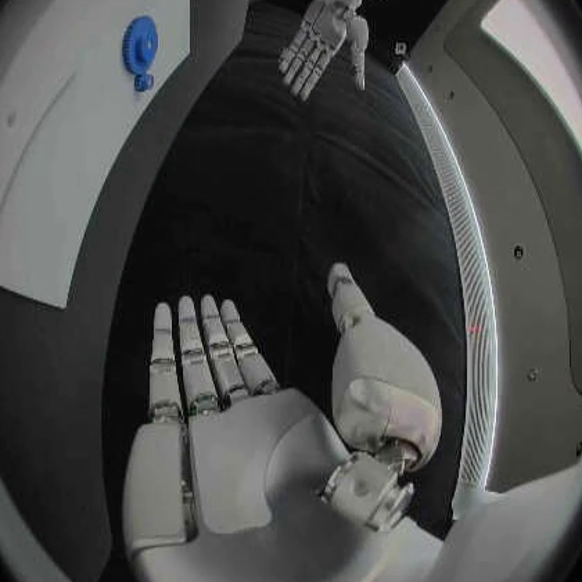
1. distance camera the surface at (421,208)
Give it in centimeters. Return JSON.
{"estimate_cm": 101.8}
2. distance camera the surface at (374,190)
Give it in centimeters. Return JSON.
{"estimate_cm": 86.7}
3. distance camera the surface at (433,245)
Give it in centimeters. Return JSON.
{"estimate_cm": 97.3}
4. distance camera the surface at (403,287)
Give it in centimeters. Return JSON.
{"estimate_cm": 78.0}
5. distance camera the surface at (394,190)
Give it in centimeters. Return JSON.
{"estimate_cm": 93.9}
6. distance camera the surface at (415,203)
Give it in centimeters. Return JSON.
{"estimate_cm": 99.8}
